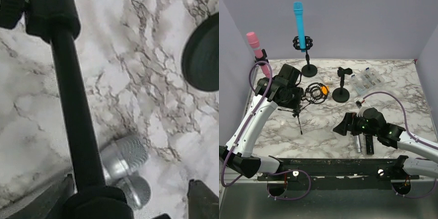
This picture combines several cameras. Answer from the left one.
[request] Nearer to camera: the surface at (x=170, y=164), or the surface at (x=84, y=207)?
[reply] The surface at (x=84, y=207) is nearer.
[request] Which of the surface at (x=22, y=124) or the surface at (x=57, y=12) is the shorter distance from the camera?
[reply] The nearer one is the surface at (x=57, y=12).
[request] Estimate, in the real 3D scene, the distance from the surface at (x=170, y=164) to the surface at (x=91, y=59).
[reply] 24.3 cm or so.
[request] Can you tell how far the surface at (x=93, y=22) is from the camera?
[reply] About 39.3 cm from the camera.
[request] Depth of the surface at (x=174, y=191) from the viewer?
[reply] Maybe 63.7 cm.
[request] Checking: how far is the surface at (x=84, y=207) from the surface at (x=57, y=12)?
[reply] roughly 8.9 cm
